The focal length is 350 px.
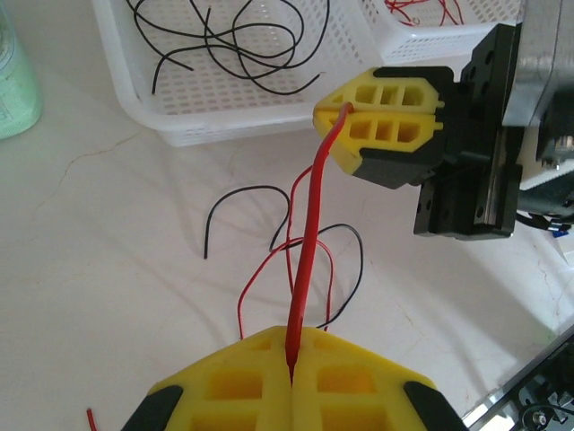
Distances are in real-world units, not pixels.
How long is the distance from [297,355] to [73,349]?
0.973 feet

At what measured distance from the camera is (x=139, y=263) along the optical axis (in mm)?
332

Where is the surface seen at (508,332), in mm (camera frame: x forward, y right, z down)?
(436, 275, 147)

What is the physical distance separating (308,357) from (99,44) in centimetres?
44.3

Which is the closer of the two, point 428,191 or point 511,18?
point 428,191

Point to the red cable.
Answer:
(309, 233)

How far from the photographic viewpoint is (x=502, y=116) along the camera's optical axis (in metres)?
0.16

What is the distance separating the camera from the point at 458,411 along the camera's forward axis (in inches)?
15.06

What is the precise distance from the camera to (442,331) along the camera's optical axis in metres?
0.41

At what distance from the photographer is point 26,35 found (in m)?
0.37

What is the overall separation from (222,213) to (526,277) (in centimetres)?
41.4

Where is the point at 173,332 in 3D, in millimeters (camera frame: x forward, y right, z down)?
(322, -104, 108)

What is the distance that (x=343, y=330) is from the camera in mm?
372

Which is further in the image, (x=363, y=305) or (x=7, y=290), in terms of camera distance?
(x=363, y=305)

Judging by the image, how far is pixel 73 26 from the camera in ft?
1.28

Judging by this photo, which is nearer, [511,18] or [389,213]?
[389,213]

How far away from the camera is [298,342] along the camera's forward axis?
0.08 m

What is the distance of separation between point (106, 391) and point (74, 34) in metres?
0.37
